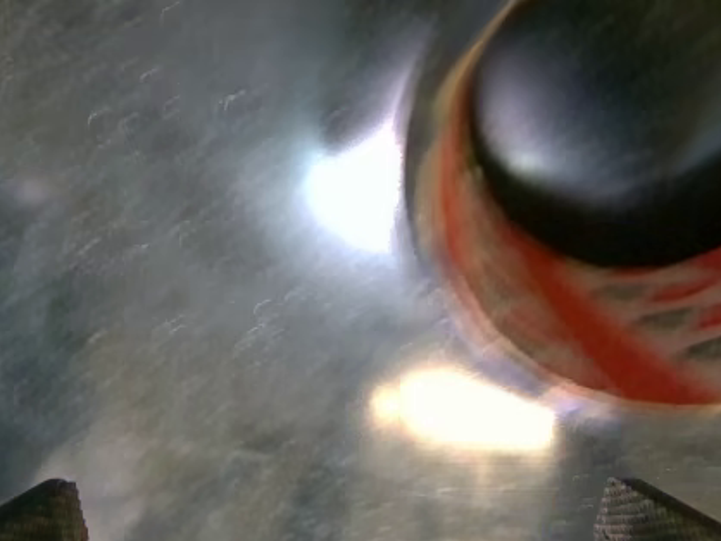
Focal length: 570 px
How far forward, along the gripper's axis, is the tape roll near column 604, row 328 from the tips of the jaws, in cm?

3.2cm

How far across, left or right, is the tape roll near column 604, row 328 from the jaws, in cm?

right 5.5cm

